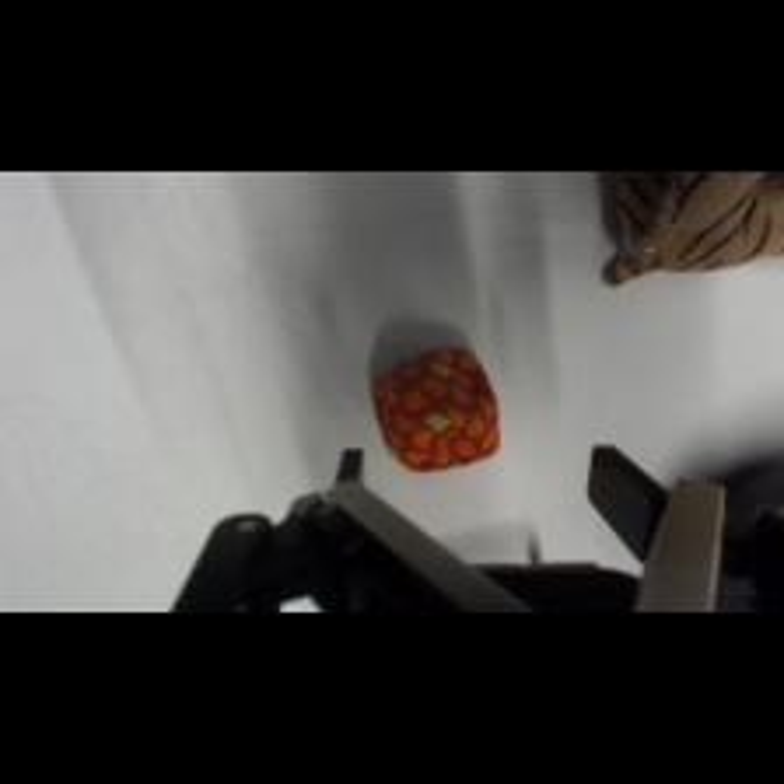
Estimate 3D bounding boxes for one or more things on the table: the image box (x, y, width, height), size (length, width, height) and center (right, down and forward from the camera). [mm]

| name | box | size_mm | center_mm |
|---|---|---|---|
| orange patterned bean bag | [374, 350, 126, 122] | [58, 57, 54] | [21, 7, 222] |

